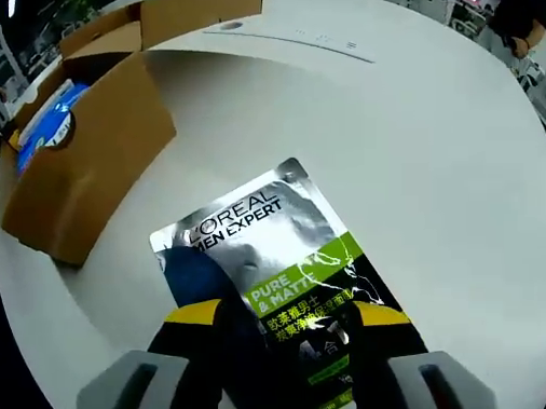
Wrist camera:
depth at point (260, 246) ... 14.1 cm
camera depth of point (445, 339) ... 10.3 cm
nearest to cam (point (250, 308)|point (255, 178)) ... Point (250, 308)
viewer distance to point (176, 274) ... 13.6 cm
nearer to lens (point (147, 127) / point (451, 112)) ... Point (147, 127)
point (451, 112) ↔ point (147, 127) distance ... 32.4 cm
